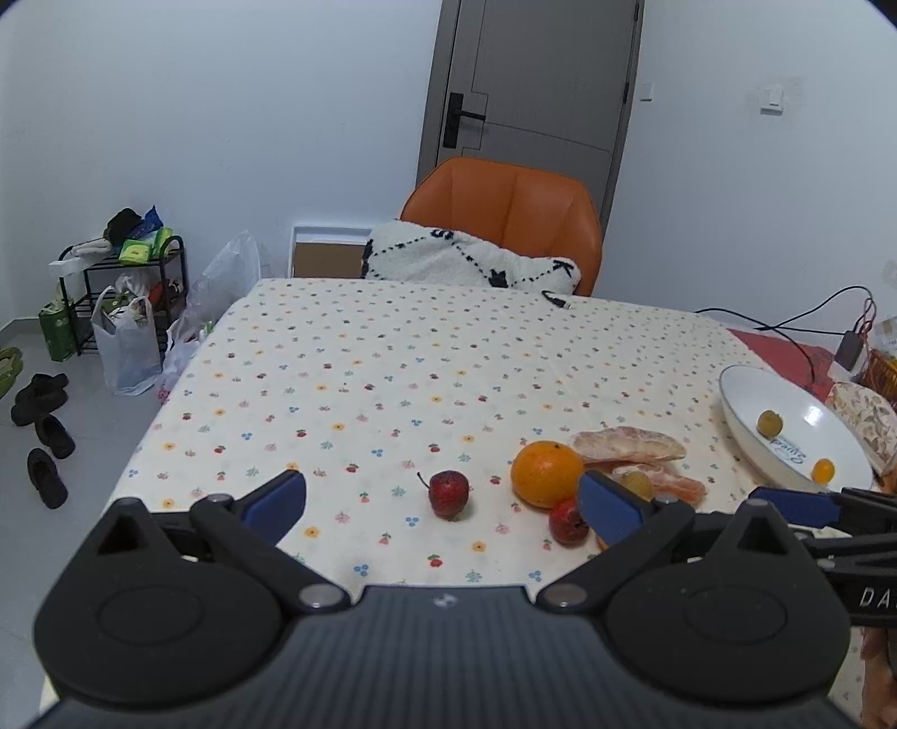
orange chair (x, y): column 505, row 225
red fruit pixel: column 449, row 494
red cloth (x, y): column 785, row 348
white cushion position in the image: column 466, row 264
